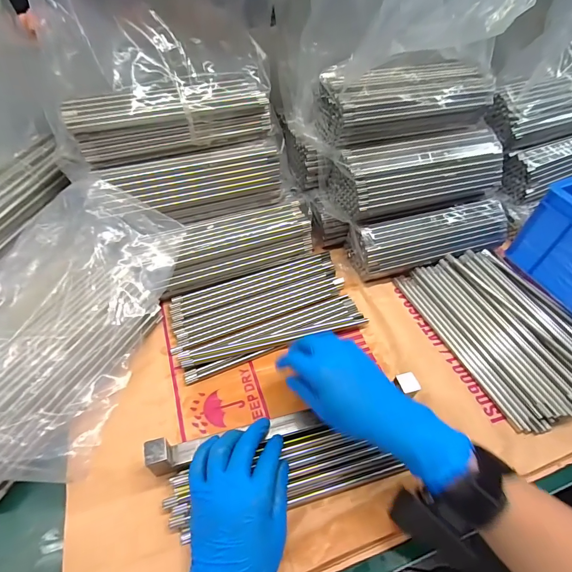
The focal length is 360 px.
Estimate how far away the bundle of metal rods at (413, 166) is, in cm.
50.8
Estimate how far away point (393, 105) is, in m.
0.45
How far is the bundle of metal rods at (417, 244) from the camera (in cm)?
52.8
